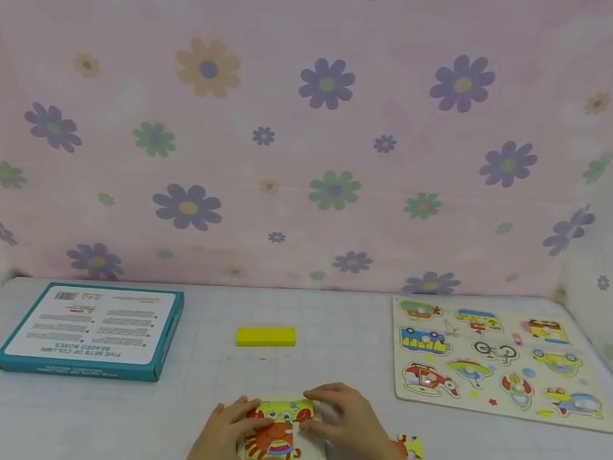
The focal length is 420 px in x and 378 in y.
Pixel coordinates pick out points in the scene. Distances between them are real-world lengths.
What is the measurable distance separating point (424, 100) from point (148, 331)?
1.651ft

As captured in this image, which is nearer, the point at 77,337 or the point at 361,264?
the point at 77,337

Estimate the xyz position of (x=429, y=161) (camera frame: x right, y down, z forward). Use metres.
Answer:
(0.161, -0.098, 0.576)

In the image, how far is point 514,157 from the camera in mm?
575

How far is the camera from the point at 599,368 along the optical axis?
2.131ft

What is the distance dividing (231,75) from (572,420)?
2.166 ft

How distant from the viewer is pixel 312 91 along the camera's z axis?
50.5 centimetres

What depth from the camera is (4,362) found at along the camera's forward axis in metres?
0.542

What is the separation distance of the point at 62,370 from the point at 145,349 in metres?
0.113

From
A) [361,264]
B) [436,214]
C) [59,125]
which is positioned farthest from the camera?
[361,264]

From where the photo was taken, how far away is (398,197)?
24.11 inches

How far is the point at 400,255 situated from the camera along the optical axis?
693mm

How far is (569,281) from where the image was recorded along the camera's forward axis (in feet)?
2.457

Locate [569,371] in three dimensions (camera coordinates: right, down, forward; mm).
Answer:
(396, 237, 639)

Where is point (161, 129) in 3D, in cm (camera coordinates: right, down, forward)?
(-17.8, -13.5, 52.1)

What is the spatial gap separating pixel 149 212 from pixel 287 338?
29.6cm

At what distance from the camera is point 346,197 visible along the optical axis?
60.7 centimetres

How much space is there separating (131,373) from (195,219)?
10.19 inches

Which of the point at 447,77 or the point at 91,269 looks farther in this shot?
the point at 91,269

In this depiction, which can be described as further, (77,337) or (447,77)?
(77,337)

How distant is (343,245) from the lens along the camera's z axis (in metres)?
0.674

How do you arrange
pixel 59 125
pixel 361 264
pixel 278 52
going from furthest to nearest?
pixel 361 264, pixel 59 125, pixel 278 52

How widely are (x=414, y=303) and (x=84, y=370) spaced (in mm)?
535
